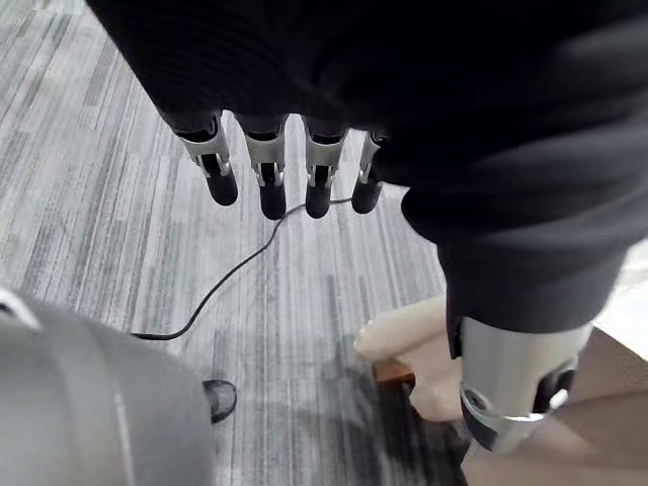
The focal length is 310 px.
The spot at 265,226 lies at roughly 70.0 centimeters from the camera.
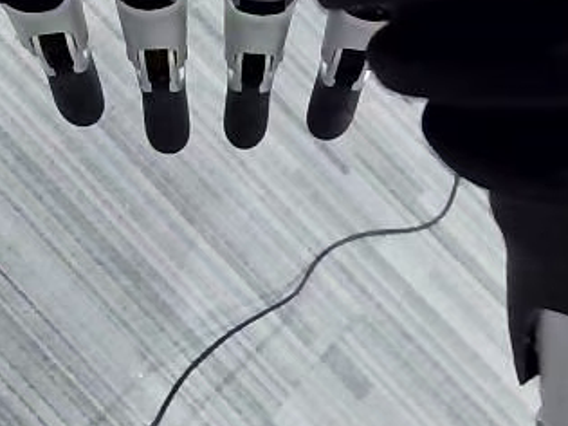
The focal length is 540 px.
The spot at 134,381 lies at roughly 58.9 centimeters from the camera.
